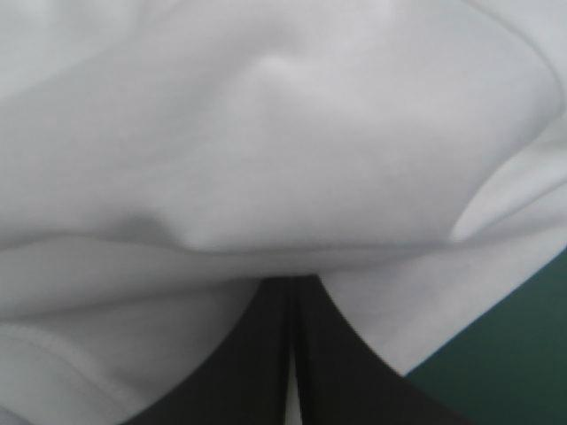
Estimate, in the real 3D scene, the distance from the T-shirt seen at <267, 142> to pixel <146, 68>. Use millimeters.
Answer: 36 mm
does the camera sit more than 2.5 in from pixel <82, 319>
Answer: Yes
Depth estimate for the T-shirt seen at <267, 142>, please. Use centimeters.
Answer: 11.5 cm
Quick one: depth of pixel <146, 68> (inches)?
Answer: 4.4 in
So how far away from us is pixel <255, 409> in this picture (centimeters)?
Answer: 6.2 cm
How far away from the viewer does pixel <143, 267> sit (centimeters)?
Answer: 11.3 cm
